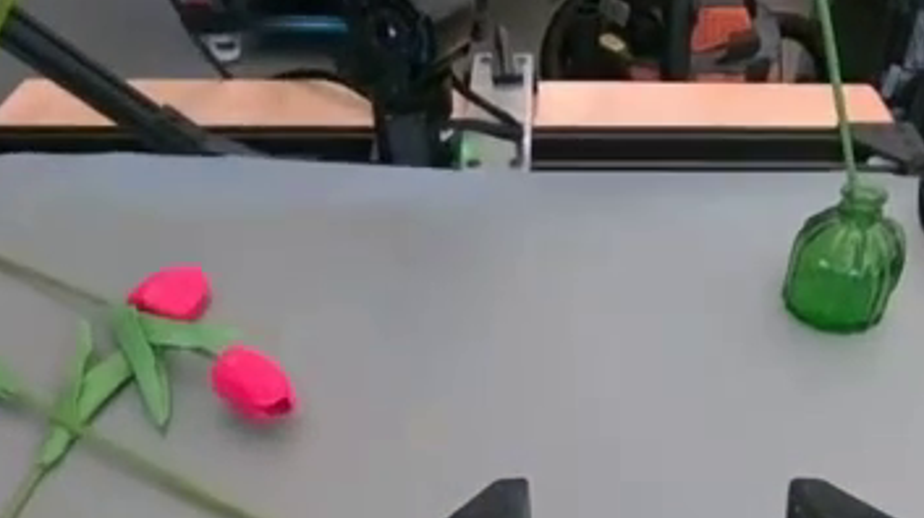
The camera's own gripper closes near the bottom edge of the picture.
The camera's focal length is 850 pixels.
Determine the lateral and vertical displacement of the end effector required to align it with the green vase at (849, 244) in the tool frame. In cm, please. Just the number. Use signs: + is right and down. (+14.3, +4.8)
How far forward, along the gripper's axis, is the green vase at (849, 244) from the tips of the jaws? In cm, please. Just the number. 38.8
